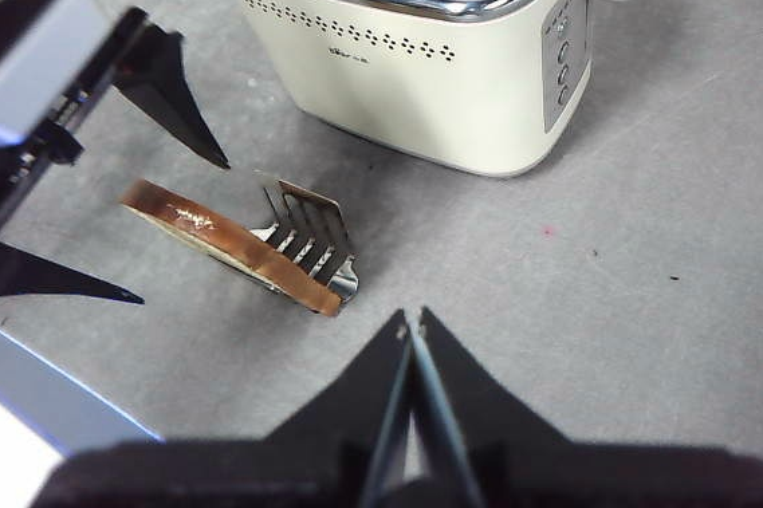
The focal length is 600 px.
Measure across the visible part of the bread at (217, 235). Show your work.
Actual span ≈ 16.2 cm
Opposite edges: (129, 189), (341, 302)
Span in pixels = √((341 - 129)² + (302 - 189)²) = 240 px
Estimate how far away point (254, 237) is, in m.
0.346
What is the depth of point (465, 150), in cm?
44.7
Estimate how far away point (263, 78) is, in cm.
59.9
